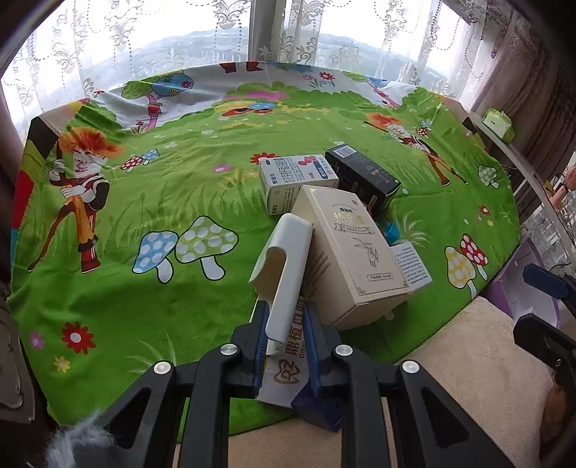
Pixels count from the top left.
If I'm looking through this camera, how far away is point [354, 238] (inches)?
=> About 5.3 inches
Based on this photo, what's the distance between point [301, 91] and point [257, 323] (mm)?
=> About 538 millimeters
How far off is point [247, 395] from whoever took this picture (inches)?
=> About 2.6 inches
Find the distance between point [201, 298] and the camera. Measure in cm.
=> About 16.2 centimeters
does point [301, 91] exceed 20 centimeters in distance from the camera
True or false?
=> True
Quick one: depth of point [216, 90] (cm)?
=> About 39.6 centimeters
